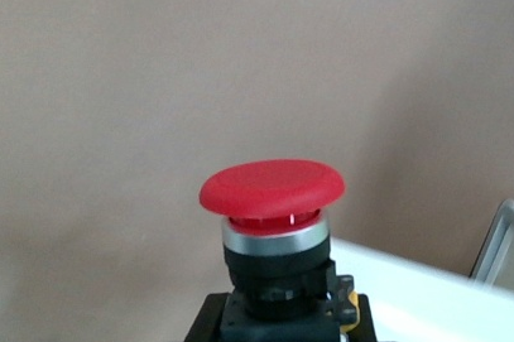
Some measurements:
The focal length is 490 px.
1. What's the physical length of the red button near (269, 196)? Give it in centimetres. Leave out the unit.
3.9
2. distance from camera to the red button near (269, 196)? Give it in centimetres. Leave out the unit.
12.6
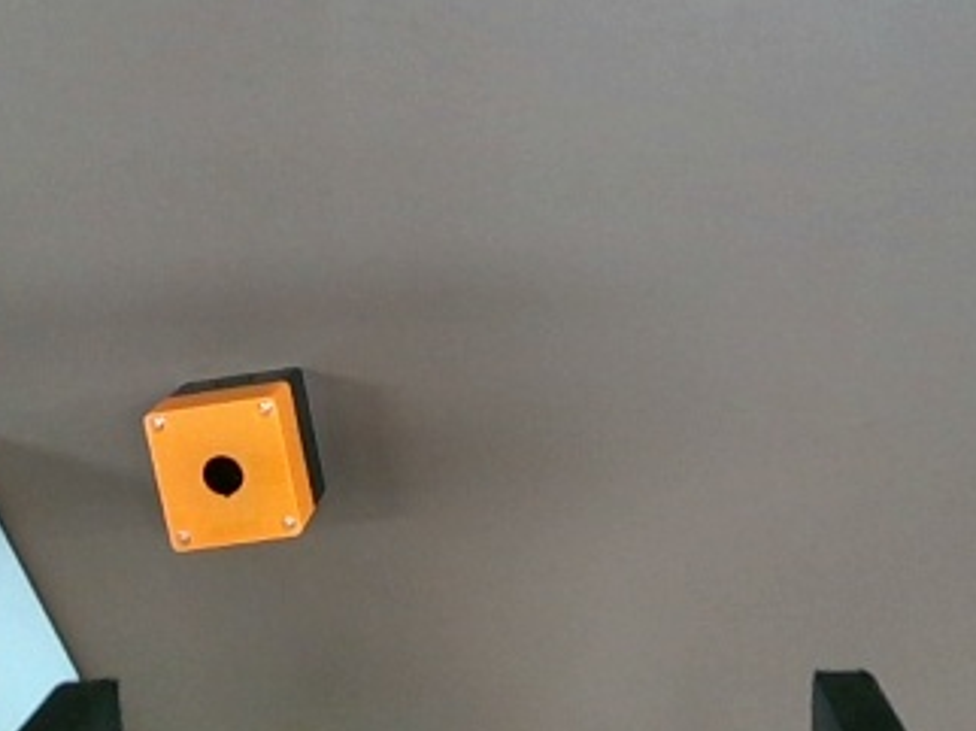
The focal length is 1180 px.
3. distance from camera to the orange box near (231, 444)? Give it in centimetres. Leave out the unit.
61.9
